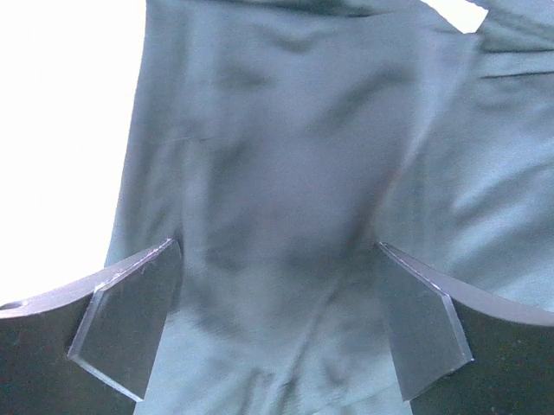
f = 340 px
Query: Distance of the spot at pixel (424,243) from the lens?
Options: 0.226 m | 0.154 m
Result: 0.154 m
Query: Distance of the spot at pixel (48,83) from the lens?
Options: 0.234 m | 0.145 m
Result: 0.145 m
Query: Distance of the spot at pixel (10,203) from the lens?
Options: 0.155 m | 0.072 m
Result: 0.155 m
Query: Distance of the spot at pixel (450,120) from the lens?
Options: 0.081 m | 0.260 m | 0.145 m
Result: 0.145 m
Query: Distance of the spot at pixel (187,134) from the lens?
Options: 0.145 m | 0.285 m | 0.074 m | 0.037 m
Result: 0.145 m
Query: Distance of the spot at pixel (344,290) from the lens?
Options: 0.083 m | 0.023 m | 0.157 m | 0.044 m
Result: 0.157 m
